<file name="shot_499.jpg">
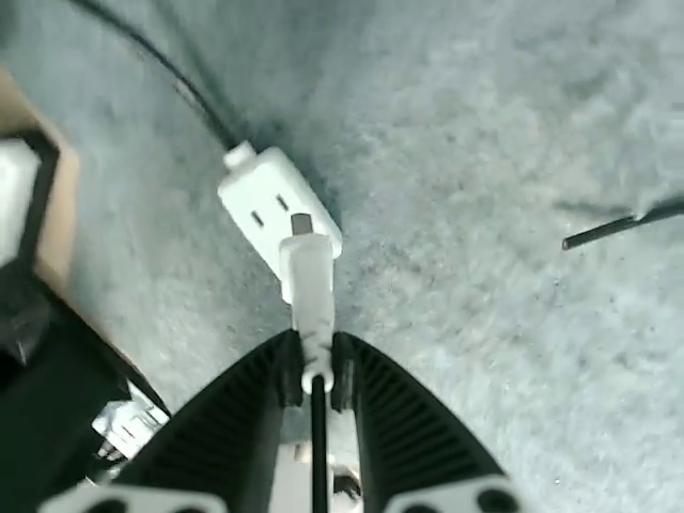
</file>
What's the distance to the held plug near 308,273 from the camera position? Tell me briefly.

I'd estimate 5.1 inches.

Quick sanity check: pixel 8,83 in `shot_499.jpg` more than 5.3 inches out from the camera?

yes

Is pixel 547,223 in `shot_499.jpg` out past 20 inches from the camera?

no

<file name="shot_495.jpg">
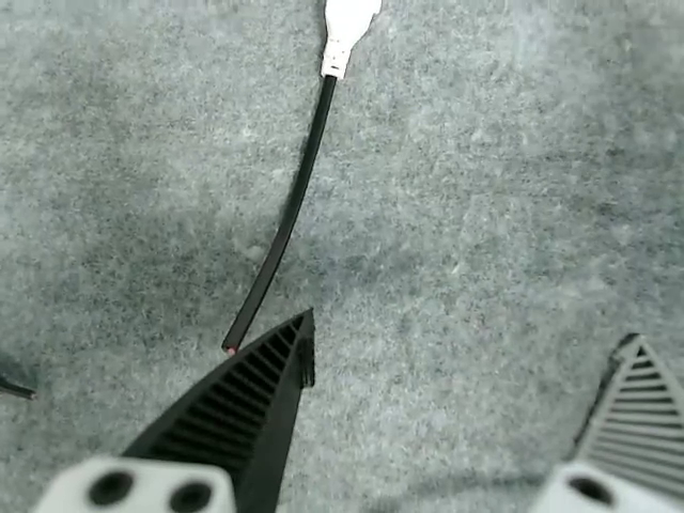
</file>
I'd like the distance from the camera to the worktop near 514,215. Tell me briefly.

Close to 7.4 inches.

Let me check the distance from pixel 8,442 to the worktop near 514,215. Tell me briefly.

Roughly 8.8 inches.

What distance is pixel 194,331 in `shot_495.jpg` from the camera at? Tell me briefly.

It's about 7.7 inches away.

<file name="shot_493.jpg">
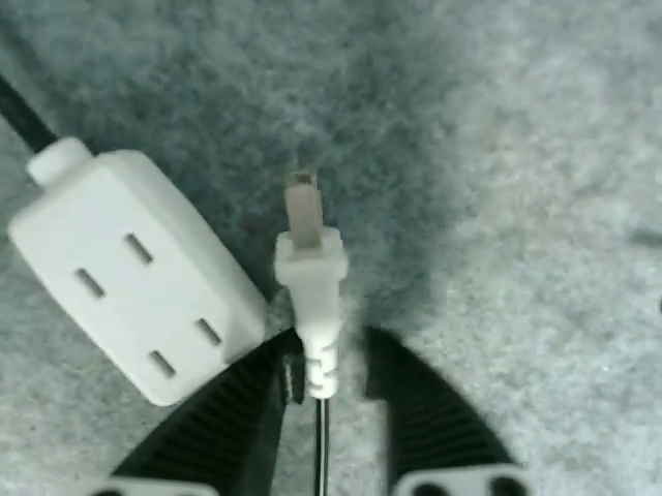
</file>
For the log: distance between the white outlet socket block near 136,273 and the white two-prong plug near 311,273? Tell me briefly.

About 1.4 inches, straight-line.

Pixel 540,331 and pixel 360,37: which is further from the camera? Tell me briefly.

It's pixel 540,331.

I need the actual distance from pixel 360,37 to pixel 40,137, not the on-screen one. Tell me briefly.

About 2.6 inches, straight-line.

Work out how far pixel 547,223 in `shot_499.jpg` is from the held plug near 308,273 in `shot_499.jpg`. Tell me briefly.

Roughly 4.8 inches in a straight line.

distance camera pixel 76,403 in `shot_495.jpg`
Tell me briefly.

I'd say 7.7 inches.

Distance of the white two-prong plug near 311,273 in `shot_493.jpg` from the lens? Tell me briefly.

Somewhere near 3.4 inches.

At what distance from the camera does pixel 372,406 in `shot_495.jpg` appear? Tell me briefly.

Roughly 7.2 inches.

